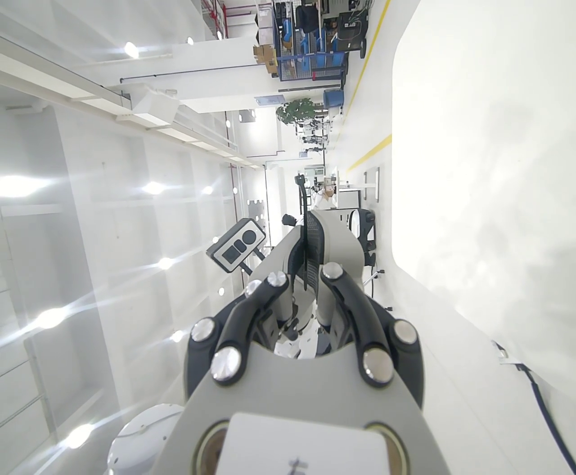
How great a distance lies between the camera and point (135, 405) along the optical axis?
151.53 inches

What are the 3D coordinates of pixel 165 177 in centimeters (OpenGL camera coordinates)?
(-346.1, 109.7, -495.5)

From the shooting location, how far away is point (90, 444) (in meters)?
3.219

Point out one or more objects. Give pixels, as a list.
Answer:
- thin black zip tie (302, 198)
- black cable (540, 401)

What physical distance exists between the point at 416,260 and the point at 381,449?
1.531ft

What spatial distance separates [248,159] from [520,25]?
740.3 cm

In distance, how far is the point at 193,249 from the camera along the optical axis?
5497mm

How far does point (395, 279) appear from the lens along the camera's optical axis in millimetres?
2220

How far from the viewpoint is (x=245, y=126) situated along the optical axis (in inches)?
278.07

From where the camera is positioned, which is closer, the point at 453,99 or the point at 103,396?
the point at 453,99

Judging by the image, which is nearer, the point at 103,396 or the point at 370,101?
the point at 370,101

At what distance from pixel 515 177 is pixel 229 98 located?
5.310m

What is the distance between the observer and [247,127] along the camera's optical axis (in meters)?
7.066

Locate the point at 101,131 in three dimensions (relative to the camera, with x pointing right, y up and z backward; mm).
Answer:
(-3961, 1759, -3894)

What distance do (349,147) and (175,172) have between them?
4462 mm

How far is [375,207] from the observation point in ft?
9.263

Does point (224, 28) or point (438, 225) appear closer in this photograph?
point (438, 225)

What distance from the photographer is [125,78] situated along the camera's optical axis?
13.932 feet
